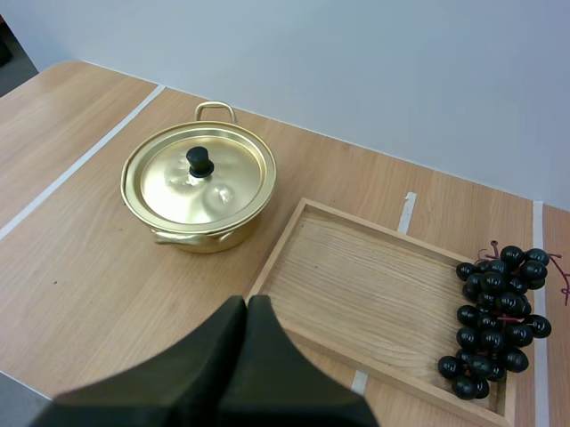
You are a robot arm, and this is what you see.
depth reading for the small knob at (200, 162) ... 36.4 cm
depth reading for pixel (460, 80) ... 39.3 cm
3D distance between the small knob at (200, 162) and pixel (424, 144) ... 30.7 cm
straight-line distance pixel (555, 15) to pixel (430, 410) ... 38.1 cm
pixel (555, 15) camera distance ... 31.4 cm
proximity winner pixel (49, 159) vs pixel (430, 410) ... pixel (430, 410)
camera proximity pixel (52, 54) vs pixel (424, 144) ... pixel (424, 144)
